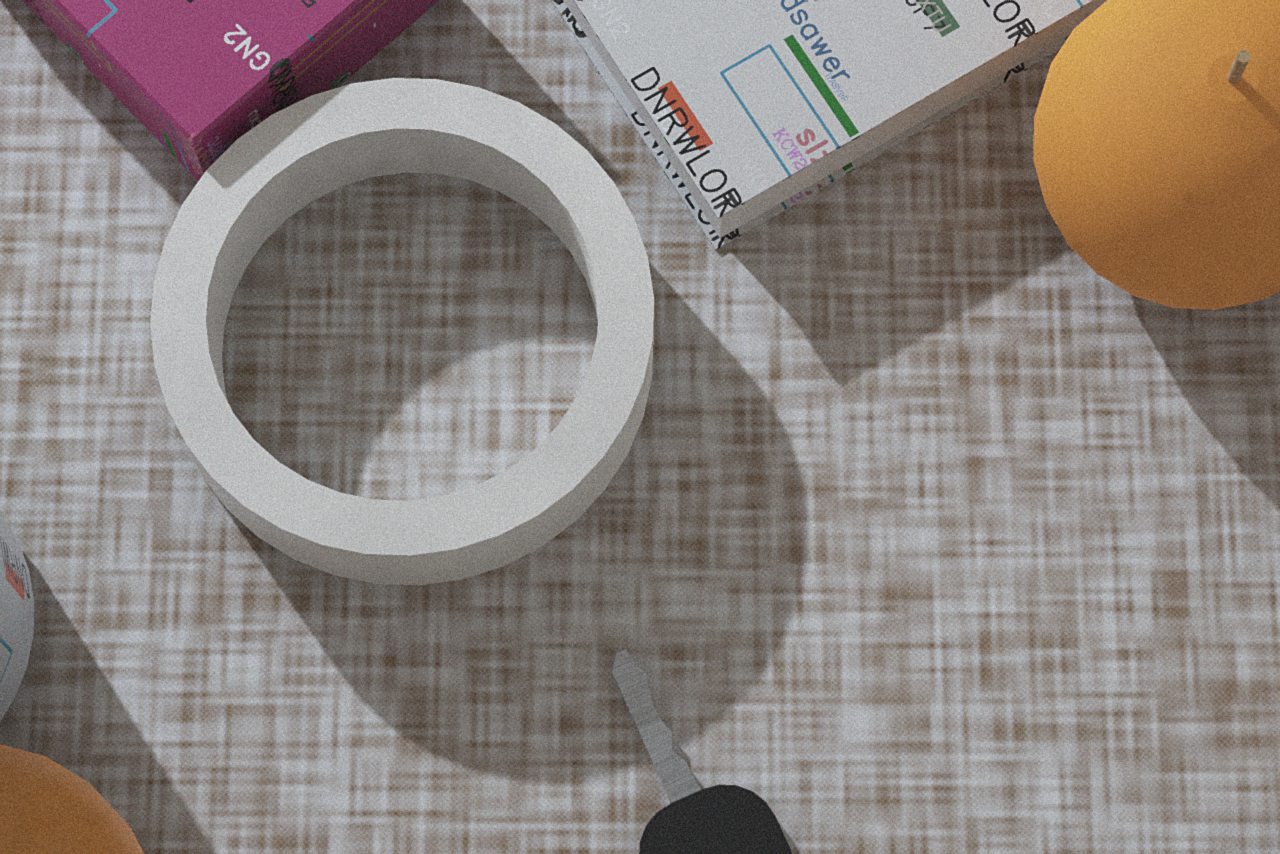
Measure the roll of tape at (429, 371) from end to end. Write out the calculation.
Actual size ≈ 10.0 cm
Edges: (295, 103), (522, 556)
Size in the image = √((522 - 295)² + (556 - 103)²) = 507 px
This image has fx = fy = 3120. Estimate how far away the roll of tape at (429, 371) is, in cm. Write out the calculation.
Distance from the camera = focal length · actual size / size in the image = 3120 · 10.0 / 507 = 61.5 cm
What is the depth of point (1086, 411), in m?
0.62
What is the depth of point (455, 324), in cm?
62.7
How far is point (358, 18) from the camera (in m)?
0.62
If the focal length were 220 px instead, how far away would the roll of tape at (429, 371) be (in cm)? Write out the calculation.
Distance from the camera = focal length · actual size / size in the image = 220 · 10.0 / 507 = 4.3 cm
